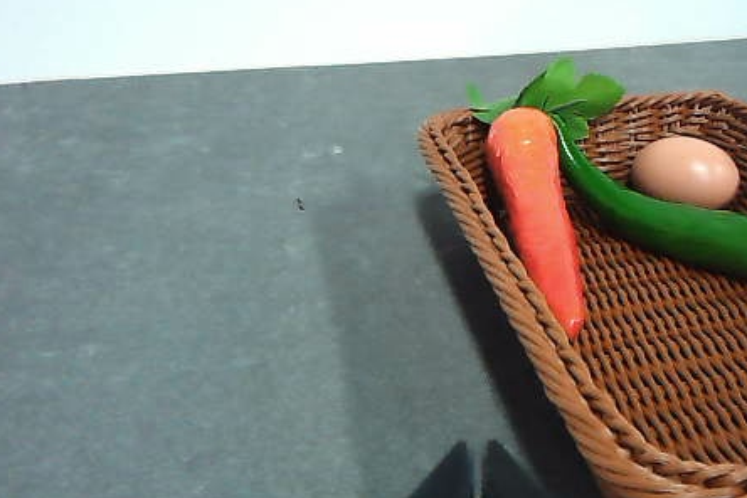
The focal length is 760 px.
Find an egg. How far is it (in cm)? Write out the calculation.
Location: (677, 169)
Edge pixels: (634, 160), (738, 179)
Size in the image = √((738 − 634)² + (179 − 160)²) = 106 px
Physical size ≈ 5.8 cm
Depth = focal length × physical size ÷ size in the image = 760 × 5.8 ÷ 106 = 41.6 cm
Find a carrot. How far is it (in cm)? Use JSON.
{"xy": [520, 147], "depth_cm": 38.9}
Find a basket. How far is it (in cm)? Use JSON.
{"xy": [744, 419], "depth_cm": 29.8}
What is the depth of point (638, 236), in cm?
39.7
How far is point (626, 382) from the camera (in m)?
0.32
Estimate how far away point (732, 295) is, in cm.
36.9
